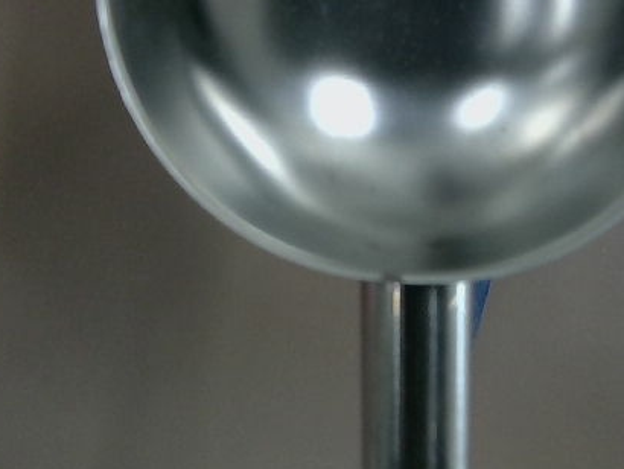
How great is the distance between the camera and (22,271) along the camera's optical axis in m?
0.309

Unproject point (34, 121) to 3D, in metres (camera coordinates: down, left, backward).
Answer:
(-0.047, 0.113, -0.291)

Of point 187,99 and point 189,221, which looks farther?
point 189,221

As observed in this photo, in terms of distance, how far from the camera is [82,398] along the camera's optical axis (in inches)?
13.02

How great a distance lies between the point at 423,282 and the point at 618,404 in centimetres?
31.3

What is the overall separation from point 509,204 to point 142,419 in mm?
257

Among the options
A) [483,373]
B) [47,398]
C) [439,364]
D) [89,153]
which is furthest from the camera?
[483,373]

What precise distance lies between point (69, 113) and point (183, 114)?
0.185 meters

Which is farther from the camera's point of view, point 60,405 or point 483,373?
point 483,373

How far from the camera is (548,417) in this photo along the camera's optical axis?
14.68 inches

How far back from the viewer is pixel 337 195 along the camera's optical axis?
0.128 m

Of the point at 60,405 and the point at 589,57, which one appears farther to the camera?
the point at 60,405

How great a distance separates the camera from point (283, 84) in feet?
0.433

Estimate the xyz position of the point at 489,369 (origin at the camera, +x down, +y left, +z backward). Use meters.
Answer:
(0.068, -0.090, -0.359)

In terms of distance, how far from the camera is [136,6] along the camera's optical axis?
0.409 feet

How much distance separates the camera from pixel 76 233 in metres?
0.308

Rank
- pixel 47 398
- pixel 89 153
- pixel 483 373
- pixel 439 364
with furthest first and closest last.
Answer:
pixel 483 373, pixel 47 398, pixel 89 153, pixel 439 364

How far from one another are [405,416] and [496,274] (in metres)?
0.027

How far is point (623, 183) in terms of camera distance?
4.90 inches

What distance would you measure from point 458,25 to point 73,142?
0.209 m

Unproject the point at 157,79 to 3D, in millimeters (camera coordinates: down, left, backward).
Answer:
(-27, 27, -124)

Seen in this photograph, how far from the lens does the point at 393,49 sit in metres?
0.130
